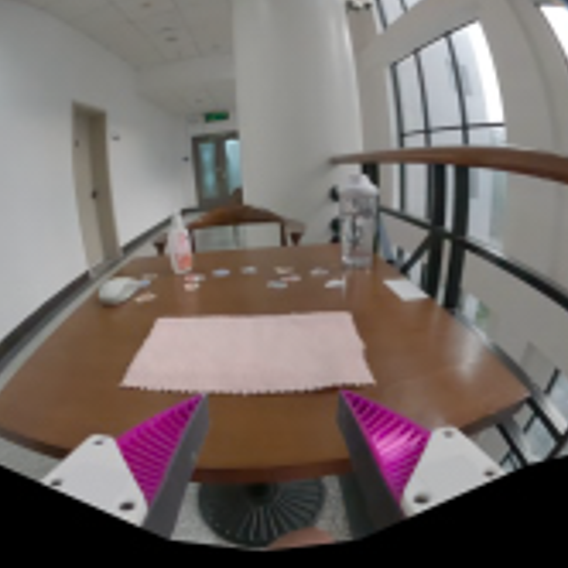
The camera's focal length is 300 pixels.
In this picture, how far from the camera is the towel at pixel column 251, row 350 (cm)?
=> 38.7 centimeters.
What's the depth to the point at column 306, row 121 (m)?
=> 1.599 meters.
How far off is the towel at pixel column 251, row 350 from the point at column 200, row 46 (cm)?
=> 524.0 centimeters.
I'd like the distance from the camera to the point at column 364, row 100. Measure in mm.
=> 5821 millimeters.
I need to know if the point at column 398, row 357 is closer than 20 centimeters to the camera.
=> Nope.
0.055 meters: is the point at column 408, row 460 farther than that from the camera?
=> Yep.
